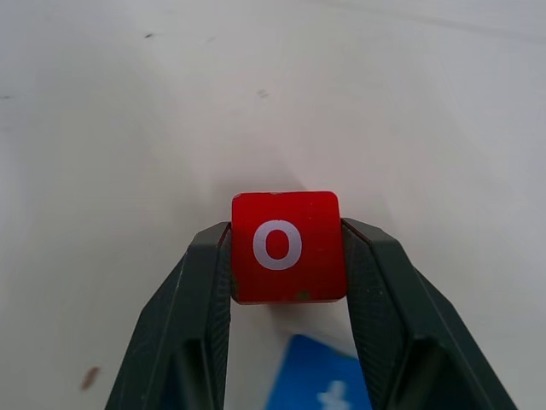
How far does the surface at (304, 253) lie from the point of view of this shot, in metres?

0.093

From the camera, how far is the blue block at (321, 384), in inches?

3.7

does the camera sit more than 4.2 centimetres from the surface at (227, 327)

yes

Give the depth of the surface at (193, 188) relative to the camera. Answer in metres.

0.120

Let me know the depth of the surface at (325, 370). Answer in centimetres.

9.6

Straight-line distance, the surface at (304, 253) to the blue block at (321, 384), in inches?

1.5

